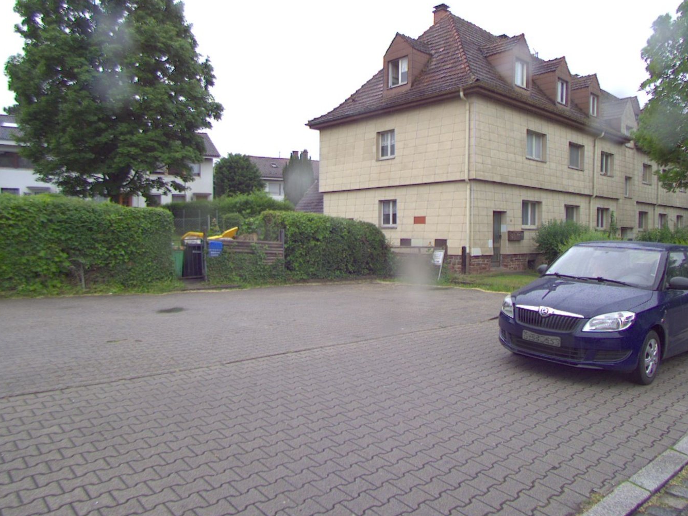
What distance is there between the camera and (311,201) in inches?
1138

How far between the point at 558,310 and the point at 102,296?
30.6 ft

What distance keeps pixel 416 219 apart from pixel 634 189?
15.5 metres

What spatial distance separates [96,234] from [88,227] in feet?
0.76

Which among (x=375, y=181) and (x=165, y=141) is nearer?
(x=375, y=181)

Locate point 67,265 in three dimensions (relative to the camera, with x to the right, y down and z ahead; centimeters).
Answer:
(-636, 17, 1179)

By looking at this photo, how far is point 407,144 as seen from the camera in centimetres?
1924

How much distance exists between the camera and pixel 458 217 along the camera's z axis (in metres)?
17.9

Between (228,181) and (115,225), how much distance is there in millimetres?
40313

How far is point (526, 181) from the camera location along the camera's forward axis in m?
19.4

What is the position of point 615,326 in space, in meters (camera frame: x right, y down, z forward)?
(2.78, 0.67, 5.23)

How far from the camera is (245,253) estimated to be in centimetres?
1445

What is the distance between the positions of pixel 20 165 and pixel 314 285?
112ft

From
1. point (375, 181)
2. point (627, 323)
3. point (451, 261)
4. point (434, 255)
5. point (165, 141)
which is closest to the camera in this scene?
point (627, 323)

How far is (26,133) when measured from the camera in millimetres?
27132

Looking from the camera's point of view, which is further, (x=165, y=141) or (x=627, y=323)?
(x=165, y=141)

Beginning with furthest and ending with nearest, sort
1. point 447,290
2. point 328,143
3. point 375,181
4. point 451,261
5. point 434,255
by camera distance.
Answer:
point 328,143 → point 375,181 → point 451,261 → point 434,255 → point 447,290

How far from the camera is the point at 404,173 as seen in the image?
19411mm

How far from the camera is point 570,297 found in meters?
5.45

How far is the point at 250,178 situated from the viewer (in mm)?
52231

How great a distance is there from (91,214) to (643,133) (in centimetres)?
1579

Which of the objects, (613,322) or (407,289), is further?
(407,289)

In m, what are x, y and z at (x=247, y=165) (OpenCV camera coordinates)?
(-10.06, -9.32, 53.41)
